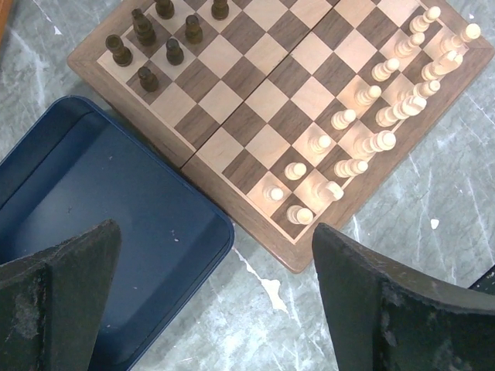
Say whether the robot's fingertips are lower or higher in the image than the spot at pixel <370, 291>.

higher

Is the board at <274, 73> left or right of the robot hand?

right

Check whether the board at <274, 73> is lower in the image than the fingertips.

no

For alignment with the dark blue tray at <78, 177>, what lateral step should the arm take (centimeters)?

13.8 to the left

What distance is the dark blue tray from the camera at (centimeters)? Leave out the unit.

31.7

